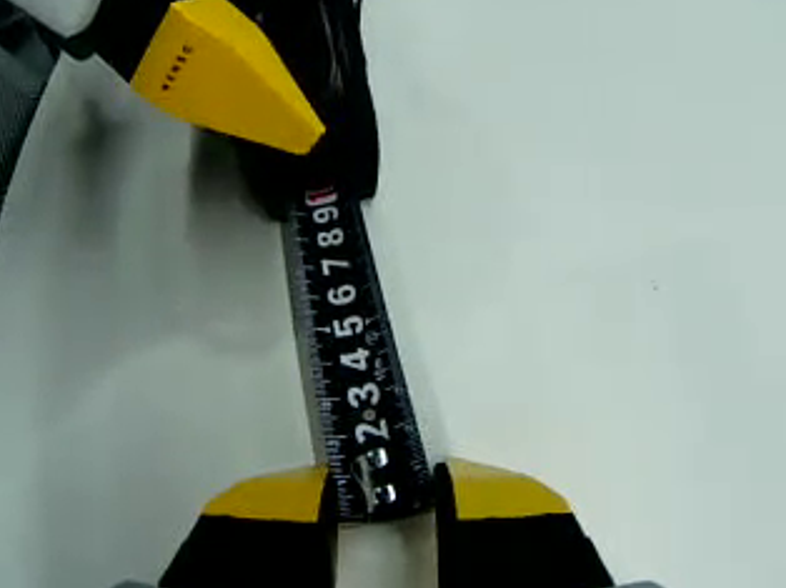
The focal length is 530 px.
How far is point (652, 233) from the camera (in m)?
0.159
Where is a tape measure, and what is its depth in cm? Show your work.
Location: (341, 321)
Opposite edges: (304, 366), (394, 344)
Apparent span = √((394 - 304)² + (366 - 344)²) = 93 px
Actual span ≈ 2.4 cm
Distance = focal length · actual span / apparent span = 530 · 2.4 / 93 = 13.7 cm
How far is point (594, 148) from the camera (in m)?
0.183
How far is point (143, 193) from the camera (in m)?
0.195
